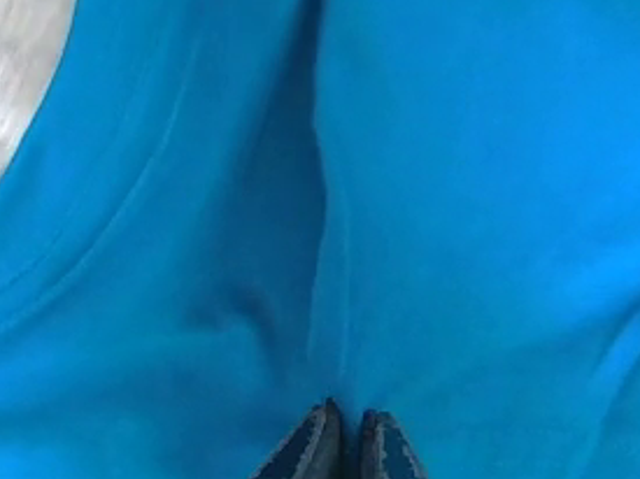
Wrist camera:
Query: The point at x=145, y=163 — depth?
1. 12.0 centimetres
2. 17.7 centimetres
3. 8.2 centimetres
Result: 2
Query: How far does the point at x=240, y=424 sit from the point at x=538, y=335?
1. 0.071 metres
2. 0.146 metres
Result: 1
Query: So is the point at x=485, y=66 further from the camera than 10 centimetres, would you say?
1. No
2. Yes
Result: 2
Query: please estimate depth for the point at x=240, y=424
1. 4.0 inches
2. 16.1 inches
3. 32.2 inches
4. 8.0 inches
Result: 4
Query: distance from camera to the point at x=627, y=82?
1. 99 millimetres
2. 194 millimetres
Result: 2
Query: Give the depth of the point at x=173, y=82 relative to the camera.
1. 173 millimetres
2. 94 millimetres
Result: 1
